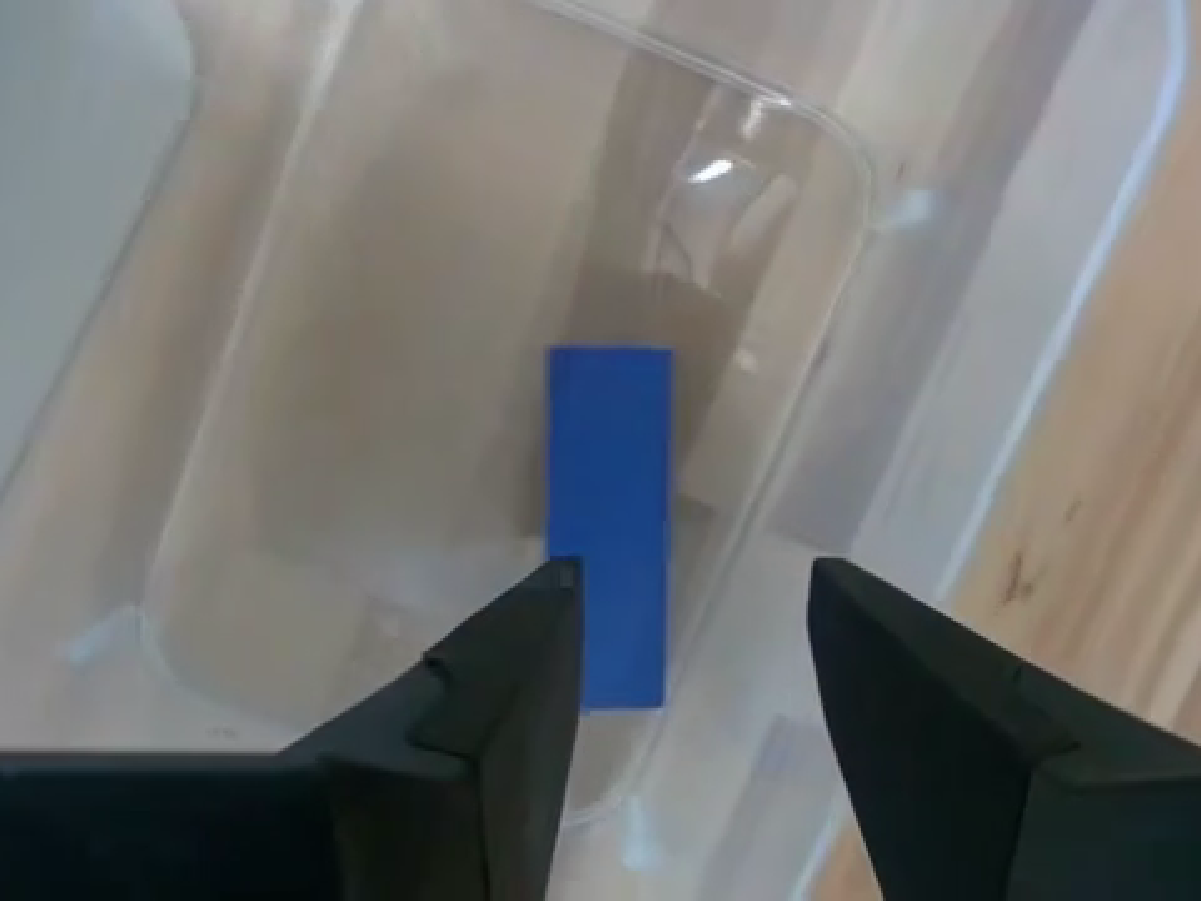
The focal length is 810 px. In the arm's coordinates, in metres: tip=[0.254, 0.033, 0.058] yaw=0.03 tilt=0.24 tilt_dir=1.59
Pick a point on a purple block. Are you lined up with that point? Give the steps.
Purple block: at (609, 524)
Going straight down, the gripper lands at: (681, 505)
Gap right in the picture ≈ -0.015 m
Gap up in the picture ≈ 0.000 m
Picture right, in the arm's axes = (cos(yaw), sin(yaw)) = (cos(0.03), sin(0.03)) = (1.000, 0.030)
Picture up, in the arm's axes = (-sin(yaw), cos(yaw)) = (-0.030, 1.000)
Move = gap right × picture right + gap up × picture up = -0.015 × (1.000, 0.030) + 0.000 × (-0.030, 1.000) = (-0.015, 0.000) m
Target = tip + move = (0.254, 0.033) + (-0.015, 0.000) = (0.239, 0.033) m
Distance to move = √((-0.015)² + 0.000²) = 0.015 m
Lined up (within 0.02 m)? 0.015 < 0.02, so yes
